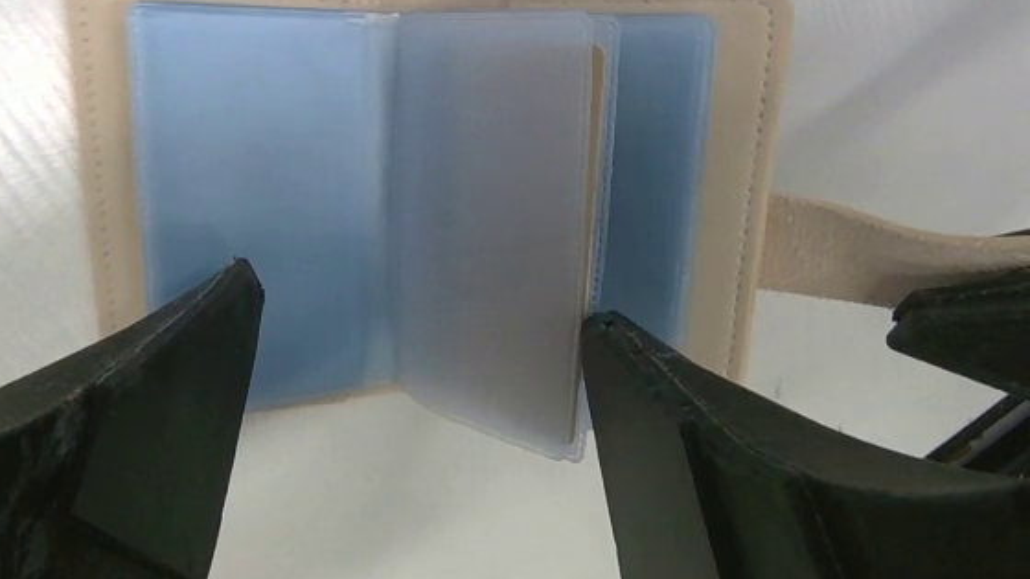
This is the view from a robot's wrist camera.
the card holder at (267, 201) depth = 0.161 metres
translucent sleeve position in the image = (488, 219)
